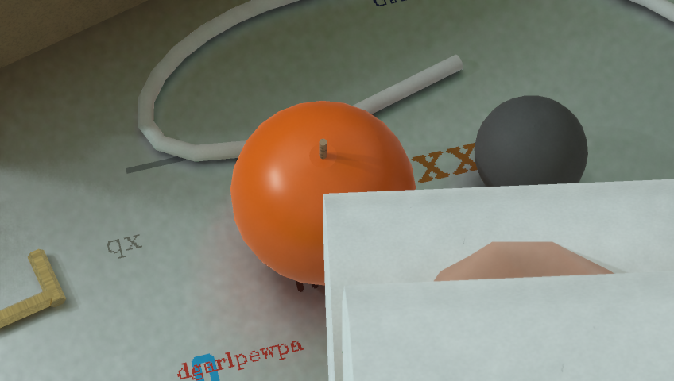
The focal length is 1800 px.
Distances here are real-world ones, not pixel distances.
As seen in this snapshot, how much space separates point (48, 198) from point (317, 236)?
0.11 m

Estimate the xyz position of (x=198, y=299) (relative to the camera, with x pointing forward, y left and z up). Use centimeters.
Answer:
(63.2, 4.9, -3.8)

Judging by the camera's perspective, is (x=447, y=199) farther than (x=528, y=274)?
Yes

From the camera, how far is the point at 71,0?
0.66 meters

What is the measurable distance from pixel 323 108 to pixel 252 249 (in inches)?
2.12

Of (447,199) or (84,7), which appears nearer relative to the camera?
(447,199)

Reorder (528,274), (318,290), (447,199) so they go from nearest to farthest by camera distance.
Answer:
(528,274) < (447,199) < (318,290)

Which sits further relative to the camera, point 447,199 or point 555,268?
point 447,199

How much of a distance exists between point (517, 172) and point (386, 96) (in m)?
0.07

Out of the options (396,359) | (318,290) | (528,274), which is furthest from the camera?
(318,290)

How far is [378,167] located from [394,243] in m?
0.17

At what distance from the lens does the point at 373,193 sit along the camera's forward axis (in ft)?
1.50

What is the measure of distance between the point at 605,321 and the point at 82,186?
0.39 m

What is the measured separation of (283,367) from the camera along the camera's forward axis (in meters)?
0.62

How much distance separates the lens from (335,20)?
0.68 metres

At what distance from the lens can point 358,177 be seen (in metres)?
0.59

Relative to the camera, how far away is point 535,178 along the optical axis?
0.62 m

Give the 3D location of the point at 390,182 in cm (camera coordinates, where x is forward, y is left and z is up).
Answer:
(59.6, -1.8, 0.3)

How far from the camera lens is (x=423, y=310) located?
29.2cm

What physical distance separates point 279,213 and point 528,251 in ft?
0.62

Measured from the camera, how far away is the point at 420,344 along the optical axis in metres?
0.28

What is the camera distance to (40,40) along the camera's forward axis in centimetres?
66.8

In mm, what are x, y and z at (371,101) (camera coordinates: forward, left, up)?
(658, -13, 33)
